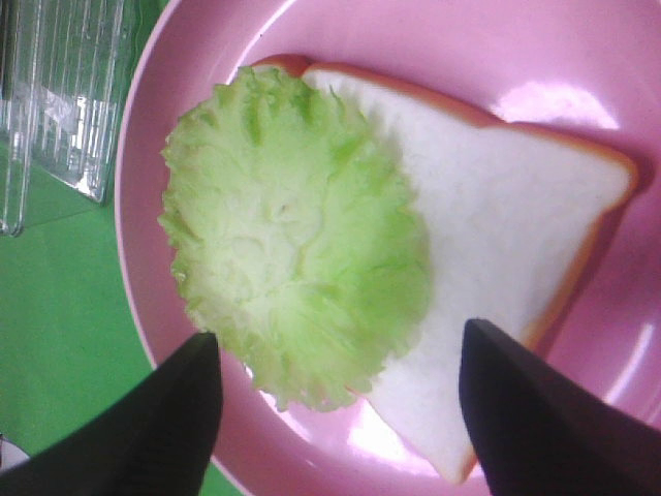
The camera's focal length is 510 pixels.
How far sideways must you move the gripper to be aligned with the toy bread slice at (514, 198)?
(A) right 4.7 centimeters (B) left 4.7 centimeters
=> (A) right 4.7 centimeters
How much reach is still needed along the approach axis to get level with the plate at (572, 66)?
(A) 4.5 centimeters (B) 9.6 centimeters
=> (A) 4.5 centimeters
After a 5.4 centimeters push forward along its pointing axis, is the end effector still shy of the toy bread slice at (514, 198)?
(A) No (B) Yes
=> (A) No
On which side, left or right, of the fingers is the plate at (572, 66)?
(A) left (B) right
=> (B) right
